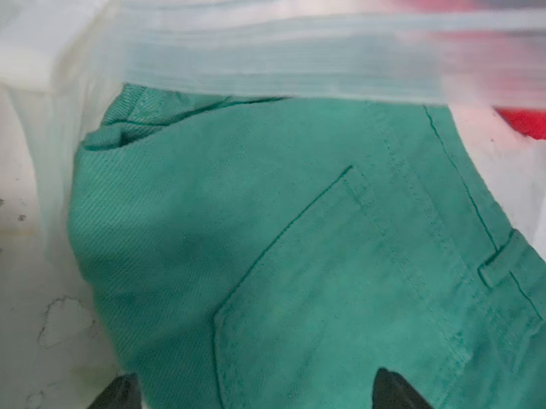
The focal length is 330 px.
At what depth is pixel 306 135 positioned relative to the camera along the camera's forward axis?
0.19 meters

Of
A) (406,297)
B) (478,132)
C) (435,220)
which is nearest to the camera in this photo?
(406,297)

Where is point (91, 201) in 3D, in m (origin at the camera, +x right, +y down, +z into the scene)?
(-0.072, -0.001, 0.128)

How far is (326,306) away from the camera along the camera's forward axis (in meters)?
0.17

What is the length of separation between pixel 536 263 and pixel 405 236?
11.6 centimetres

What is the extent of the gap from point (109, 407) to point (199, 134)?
0.11m

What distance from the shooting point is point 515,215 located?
12.72 inches

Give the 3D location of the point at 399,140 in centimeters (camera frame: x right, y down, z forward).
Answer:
(8.4, -4.0, 22.7)

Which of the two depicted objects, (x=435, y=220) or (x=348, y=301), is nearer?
(x=348, y=301)

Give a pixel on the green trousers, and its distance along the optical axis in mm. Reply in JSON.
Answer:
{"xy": [305, 257], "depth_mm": 174}

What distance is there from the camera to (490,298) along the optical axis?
8.96 inches

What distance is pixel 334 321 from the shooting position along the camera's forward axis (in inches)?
6.86

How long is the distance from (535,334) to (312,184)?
0.18 m

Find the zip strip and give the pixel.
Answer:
(408, 41)

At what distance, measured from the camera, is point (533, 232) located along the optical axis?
0.33 metres

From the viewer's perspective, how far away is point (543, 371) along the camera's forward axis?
22.6 centimetres

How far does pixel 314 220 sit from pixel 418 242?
0.249ft

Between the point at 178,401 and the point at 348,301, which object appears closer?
the point at 178,401

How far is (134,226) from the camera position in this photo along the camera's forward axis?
5.25 inches
